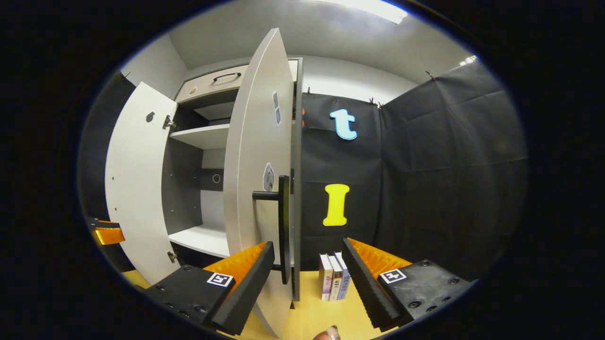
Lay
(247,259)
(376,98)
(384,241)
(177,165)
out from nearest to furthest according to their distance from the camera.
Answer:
(247,259) → (177,165) → (384,241) → (376,98)

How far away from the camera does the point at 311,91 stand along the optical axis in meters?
1.096

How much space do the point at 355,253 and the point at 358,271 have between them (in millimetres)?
24

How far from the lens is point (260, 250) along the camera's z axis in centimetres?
12.2

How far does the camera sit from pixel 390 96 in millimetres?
1318

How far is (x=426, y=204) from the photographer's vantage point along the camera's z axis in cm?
61.8

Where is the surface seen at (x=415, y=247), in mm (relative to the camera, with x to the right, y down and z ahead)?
(658, 490, 602)

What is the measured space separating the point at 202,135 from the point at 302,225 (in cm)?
81.6

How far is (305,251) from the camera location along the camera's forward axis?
0.921 metres

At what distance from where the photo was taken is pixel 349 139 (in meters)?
1.010

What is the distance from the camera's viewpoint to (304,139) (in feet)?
3.196

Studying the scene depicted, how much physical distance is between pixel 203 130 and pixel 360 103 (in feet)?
3.903

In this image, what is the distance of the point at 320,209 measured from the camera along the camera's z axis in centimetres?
95.2

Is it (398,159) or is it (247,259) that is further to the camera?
(398,159)

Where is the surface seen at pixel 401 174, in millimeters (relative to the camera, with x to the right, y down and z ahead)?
(634, 5, 827)

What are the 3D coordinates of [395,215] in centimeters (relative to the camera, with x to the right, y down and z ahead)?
(60.5, 31.1, 82.4)

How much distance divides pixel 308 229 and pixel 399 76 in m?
2.692

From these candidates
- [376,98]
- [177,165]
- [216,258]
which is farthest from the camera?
[376,98]

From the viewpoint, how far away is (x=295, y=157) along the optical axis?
0.368 m

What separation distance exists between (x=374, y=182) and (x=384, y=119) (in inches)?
22.76

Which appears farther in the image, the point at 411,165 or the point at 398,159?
the point at 398,159

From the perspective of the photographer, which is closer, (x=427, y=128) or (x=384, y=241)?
(x=427, y=128)

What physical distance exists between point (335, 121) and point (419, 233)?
101.8cm
